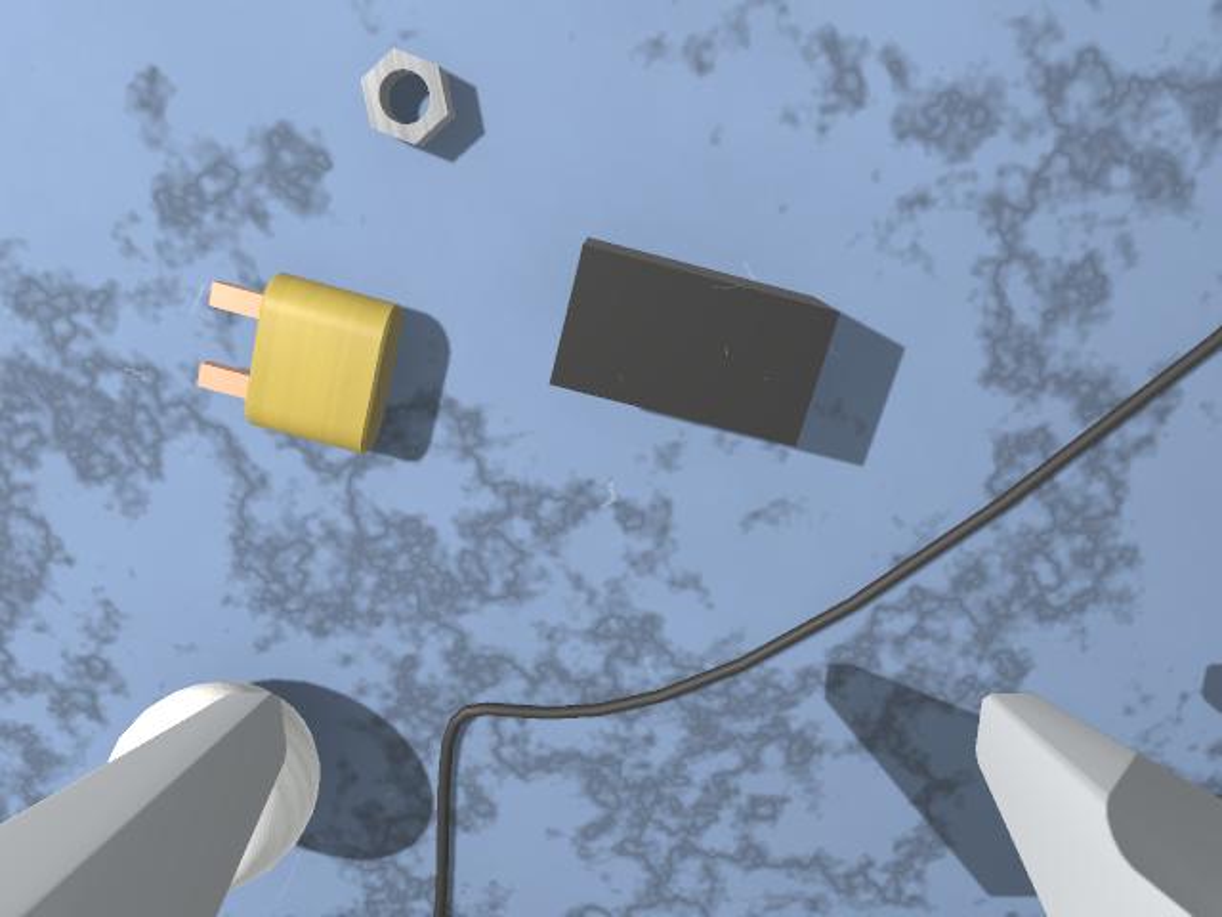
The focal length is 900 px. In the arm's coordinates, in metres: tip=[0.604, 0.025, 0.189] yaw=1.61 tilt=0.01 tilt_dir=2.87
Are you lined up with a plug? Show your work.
Plug: pixel (312, 360)
Going straight down, the gripper lands at: (626, 442)
Gap right in the image ≈ -0.080 m
Gap up in the image ≈ 0.028 m
Image right, in the arm's axes = (cos(yaw), sin(yaw)) = (cos(1.61), sin(1.61)) = (-0.039, 0.999)
Image up, in the arm's axes = (-sin(yaw), cos(yaw)) = (-0.999, -0.039)
Move = gap right × image right + gap up × image up = -0.080 × (-0.039, 0.999) + 0.028 × (-0.999, -0.039) = (-0.025, -0.081) m
New position = tip + move = (0.604, 0.025) + (-0.025, -0.081) = (0.579, -0.056) m
Length of the move = √((-0.025)² + (-0.081)²) = 0.085 m
Lined up (within 0.02 m)? 0.085 ≥ 0.02, so no
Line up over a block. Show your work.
Block: pixel (692, 342)
Going straight down, the gripper lands at: (626, 442)
Gap right in the image ≈ 0.016 m
Gap up in the image ≈ 0.033 m
Image right, in the arm's axes = (cos(yaw), sin(yaw)) = (cos(1.61), sin(1.61)) = (-0.039, 0.999)
Image up, in the arm's axes = (-sin(yaw), cos(yaw)) = (-0.999, -0.039)
Move = gap right × image right + gap up × image up = 0.016 × (-0.039, 0.999) + 0.033 × (-0.999, -0.039) = (-0.034, 0.015) m
New position = tip + move = (0.604, 0.025) + (-0.034, 0.015) = (0.570, 0.040) m
Length of the move = √((-0.034)² + 0.015²) = 0.037 m
Already lined up (within 0.02 m)? 0.037 ≥ 0.02, so no
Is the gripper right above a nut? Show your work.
Nut: pixel (380, 90)
Going straight down, the gripper lands at: (626, 442)
Gap right in the image ≈ -0.059 m
Gap up in the image ≈ 0.092 m
Image right, in the arm's axes = (cos(yaw), sin(yaw)) = (cos(1.61), sin(1.61)) = (-0.039, 0.999)
Image up, in the arm's axes = (-sin(yaw), cos(yaw)) = (-0.999, -0.039)
Move = gap right × image right + gap up × image up = -0.059 × (-0.039, 0.999) + 0.092 × (-0.999, -0.039) = (-0.090, -0.063) m
New position = tip + move = (0.604, 0.025) + (-0.090, -0.063) = (0.514, -0.038) m
Length of the move = √((-0.090)² + (-0.063)²) = 0.110 m
Lined up (within 0.02 m)? 0.110 ≥ 0.02, so no
